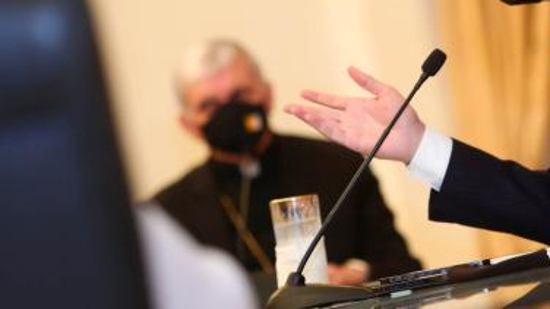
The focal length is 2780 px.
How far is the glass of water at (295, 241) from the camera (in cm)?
528.5
